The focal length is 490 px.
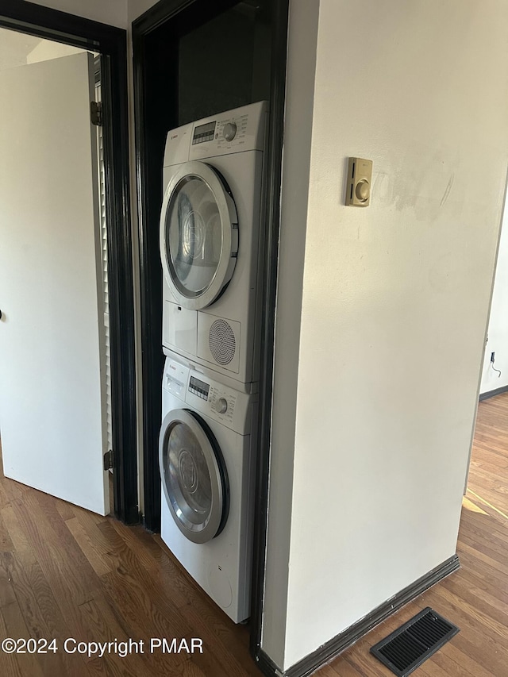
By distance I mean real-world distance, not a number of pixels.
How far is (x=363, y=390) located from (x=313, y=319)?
1.10ft

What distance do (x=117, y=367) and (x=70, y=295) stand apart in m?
0.40

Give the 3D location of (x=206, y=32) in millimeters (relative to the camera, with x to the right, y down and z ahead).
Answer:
(-188, -1219, 1969)

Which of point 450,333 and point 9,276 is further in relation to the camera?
point 9,276

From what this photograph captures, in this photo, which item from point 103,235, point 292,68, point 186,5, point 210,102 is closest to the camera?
point 292,68

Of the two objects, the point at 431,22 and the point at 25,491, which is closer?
the point at 431,22

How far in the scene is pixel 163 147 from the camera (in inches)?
76.0

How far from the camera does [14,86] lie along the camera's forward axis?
216 cm

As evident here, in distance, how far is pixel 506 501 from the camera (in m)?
2.59

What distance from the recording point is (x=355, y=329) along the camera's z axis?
1413 millimetres

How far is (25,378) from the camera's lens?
8.04 feet

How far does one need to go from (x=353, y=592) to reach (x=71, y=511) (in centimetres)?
140

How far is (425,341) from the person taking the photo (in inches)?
64.8

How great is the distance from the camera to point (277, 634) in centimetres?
149

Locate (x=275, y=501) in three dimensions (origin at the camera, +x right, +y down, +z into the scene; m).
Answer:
(0.06, 0.47, 1.43)

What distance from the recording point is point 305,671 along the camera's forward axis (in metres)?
1.53

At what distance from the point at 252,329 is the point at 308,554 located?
69 cm

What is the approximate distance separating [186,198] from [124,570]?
1463 mm

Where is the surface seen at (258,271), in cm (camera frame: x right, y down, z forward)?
(1, -20, 143)

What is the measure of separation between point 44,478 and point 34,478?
0.27ft

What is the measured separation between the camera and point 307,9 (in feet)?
3.80

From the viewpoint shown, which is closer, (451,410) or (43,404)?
(451,410)

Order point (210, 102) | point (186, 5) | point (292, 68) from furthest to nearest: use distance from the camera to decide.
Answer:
point (210, 102) > point (186, 5) > point (292, 68)
